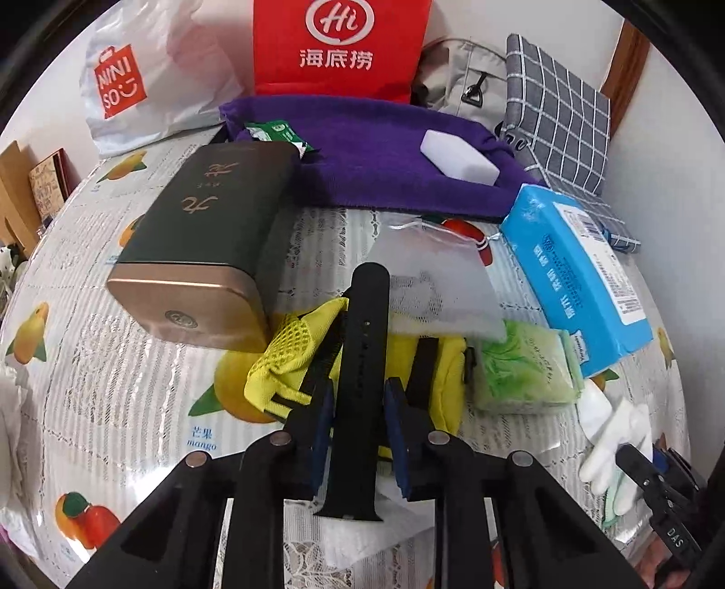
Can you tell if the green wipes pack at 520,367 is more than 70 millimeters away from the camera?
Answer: Yep
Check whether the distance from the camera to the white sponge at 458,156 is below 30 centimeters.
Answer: Yep
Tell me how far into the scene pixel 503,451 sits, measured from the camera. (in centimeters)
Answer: Around 13.2 centimeters
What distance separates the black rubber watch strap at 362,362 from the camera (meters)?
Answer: Around 0.120 meters
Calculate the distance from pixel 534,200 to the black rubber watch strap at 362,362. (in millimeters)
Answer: Around 185 millimeters
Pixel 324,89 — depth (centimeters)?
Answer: Around 28.8 centimeters
